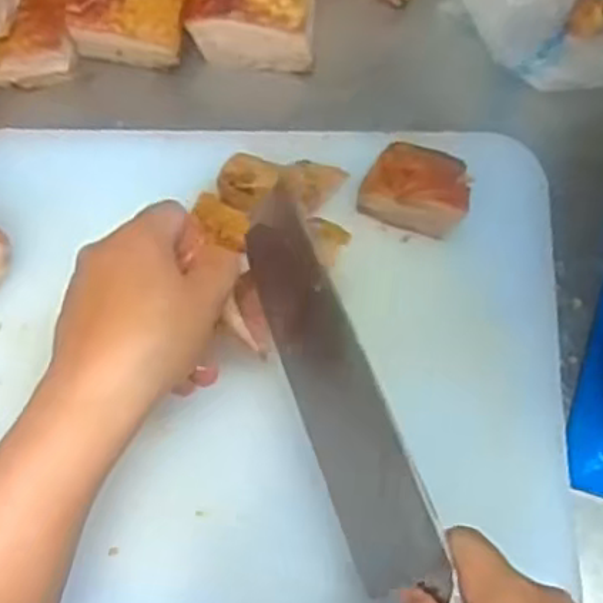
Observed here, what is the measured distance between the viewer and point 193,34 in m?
0.639

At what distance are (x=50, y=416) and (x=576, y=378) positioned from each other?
1.173ft

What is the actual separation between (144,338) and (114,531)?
15.3 centimetres

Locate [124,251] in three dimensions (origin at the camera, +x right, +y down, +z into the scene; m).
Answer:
(-0.083, -0.021, 0.399)

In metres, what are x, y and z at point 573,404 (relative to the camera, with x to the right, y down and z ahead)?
(0.176, 0.070, 0.562)

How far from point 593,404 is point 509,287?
3.59 inches

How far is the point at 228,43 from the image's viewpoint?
63.7cm

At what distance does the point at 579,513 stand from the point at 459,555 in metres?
0.178

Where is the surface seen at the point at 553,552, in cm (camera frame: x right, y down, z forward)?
(14.9, 15.0, 49.6)

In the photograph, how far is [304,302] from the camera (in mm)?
454

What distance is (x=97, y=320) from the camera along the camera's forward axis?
15.16 inches

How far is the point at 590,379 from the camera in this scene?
0.561 m

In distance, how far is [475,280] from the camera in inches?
22.23

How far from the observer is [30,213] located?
1.836 ft

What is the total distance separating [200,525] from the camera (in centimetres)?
48.4

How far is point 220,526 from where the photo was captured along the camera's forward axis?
484 mm

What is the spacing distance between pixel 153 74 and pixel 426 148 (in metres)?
0.225
